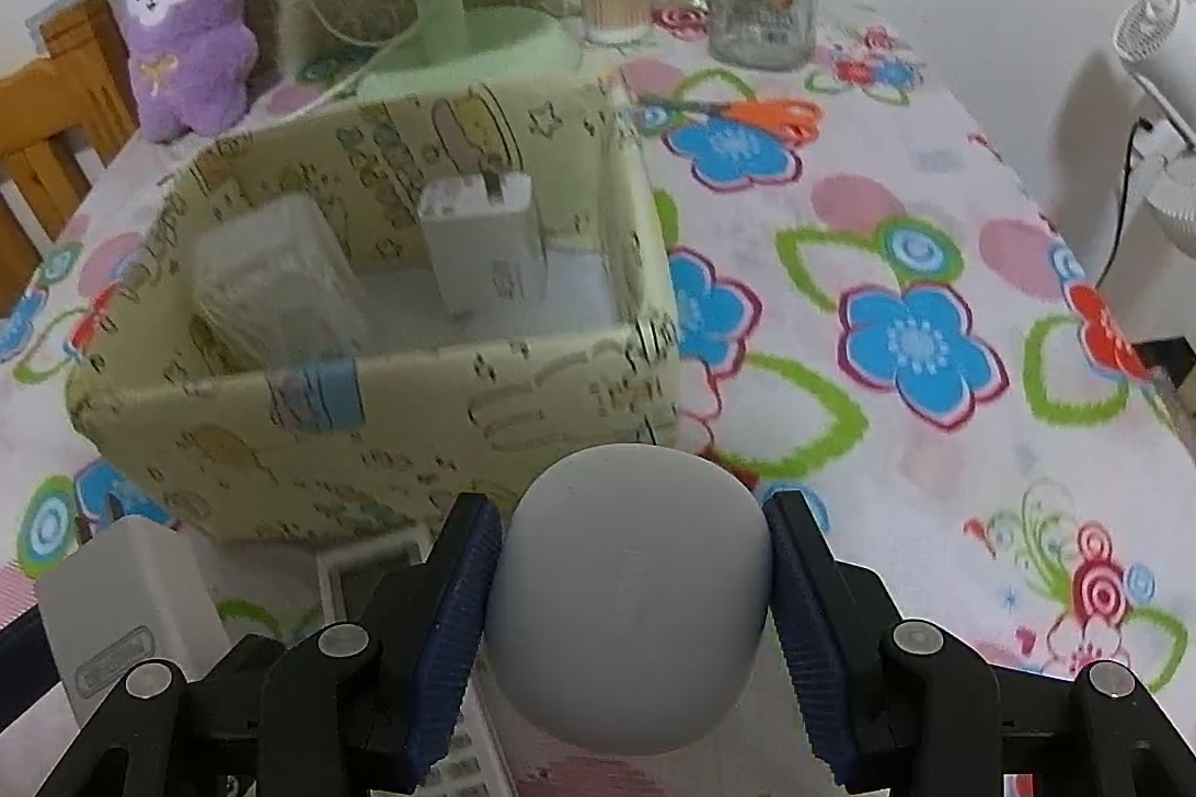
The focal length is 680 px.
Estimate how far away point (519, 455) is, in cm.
19.2
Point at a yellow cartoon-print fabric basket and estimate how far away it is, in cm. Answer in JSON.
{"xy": [363, 447], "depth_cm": 17.9}
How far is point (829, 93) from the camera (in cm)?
43.2
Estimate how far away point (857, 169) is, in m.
0.372
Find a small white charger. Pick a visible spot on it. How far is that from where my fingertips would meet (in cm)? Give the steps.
Where the fingertips would meet: pixel (635, 525), depth ≈ 12.9 cm
Small white charger: pixel (479, 224), depth ≈ 26.3 cm
Ahead = object depth − fingertip depth = 26.3 − 12.9 = 13.4 cm
Right of the fingertips ≈ -6.1 cm
Down from the fingertips ≈ -8.2 cm
Straight-line distance = √(ahead² + right² + down²) = √(13.4² + (-6.1)² + (-8.2)²) = 16.9 cm
